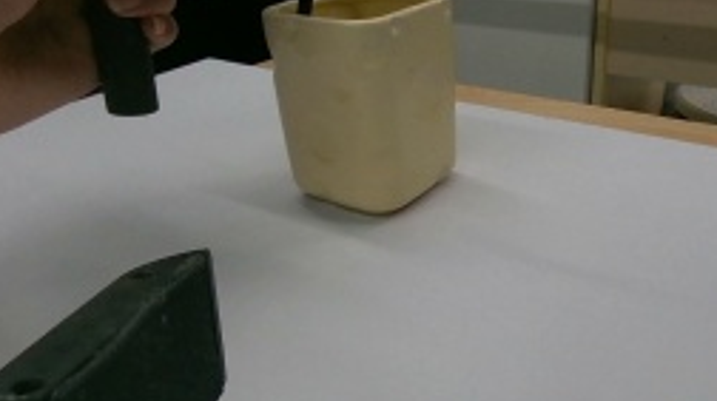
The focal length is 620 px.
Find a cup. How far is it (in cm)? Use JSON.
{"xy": [359, 55], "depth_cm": 29.8}
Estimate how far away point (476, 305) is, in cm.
27.9
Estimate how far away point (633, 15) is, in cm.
143.9
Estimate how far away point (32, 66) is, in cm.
26.4
